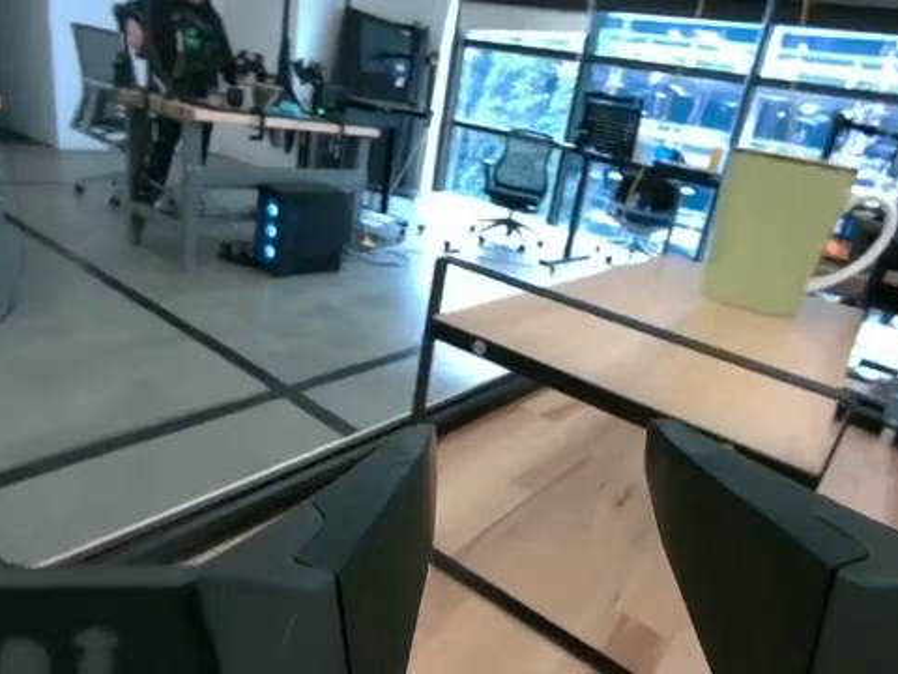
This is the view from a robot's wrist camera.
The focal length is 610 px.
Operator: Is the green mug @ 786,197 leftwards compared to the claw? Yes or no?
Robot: No.
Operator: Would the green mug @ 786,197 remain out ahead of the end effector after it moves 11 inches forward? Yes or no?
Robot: Yes.
